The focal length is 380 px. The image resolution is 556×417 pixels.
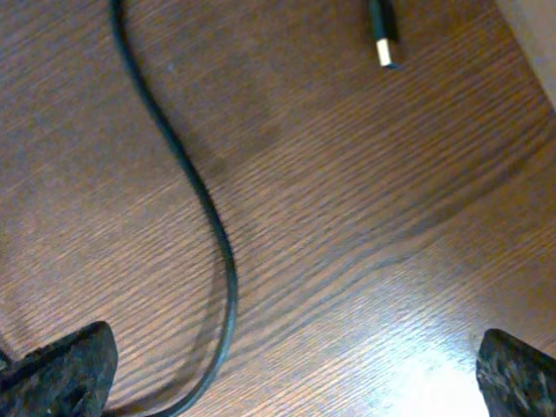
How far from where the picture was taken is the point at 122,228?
18.7cm

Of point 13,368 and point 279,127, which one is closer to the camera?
point 13,368

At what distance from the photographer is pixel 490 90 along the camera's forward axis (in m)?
0.185

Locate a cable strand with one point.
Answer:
[203,196]

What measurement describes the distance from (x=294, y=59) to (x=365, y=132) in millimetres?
50

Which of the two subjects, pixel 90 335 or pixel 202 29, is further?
pixel 202 29

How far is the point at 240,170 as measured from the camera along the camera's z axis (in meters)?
0.186

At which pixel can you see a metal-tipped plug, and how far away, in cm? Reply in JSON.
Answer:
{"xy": [382, 34], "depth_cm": 17.2}

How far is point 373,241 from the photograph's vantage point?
0.188 metres

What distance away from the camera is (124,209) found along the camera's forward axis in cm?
18.7

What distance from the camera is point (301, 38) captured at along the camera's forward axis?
0.601 ft

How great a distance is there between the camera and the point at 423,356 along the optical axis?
19.2 centimetres

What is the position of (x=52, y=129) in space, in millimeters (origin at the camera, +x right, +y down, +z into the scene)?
(-107, -38, 184)

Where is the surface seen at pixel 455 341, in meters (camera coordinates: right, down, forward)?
(0.094, 0.070, 0.192)

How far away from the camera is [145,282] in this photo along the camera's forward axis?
18.9 cm

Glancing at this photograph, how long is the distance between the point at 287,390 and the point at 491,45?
20.5 cm

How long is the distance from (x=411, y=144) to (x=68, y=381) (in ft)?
0.551

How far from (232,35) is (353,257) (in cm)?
12.5
